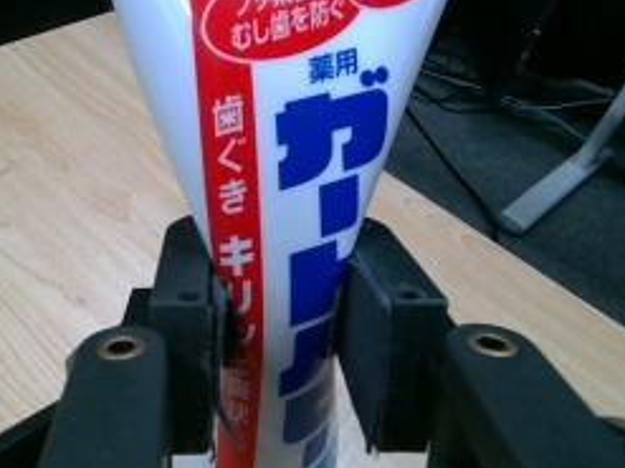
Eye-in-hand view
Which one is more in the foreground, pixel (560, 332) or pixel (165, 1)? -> pixel (165, 1)
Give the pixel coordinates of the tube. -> (287, 153)
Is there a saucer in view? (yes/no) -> no
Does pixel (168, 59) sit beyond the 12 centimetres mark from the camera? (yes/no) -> no
